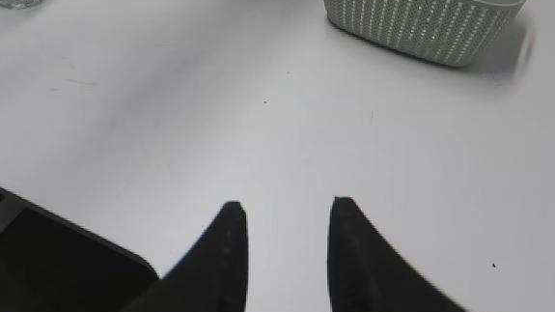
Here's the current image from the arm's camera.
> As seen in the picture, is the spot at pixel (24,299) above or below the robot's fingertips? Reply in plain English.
The spot at pixel (24,299) appears below the robot's fingertips in the picture.
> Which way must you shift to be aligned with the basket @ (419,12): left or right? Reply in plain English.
Horizontally, the basket @ (419,12) is offset from the gripper to the right.
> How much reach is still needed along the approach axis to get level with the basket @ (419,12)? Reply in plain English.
Projected onto the approach axis, the distance from the fingertips to the basket @ (419,12) comes to 13.7 in.
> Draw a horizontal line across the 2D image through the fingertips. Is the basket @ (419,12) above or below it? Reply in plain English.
In the 2D image, the basket @ (419,12) is above the fingertips.
